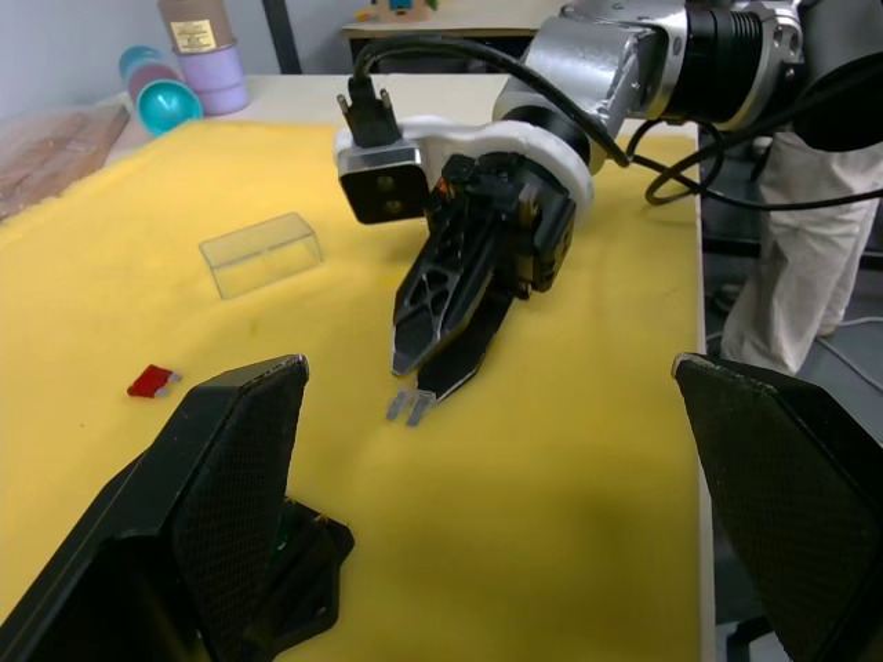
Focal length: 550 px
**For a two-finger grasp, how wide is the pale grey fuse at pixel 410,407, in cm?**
My estimate is 1.7 cm.

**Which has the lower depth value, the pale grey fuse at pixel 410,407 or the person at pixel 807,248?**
The pale grey fuse sits closer.

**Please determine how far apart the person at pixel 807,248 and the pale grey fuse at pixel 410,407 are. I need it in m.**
Looks like 1.001 m.

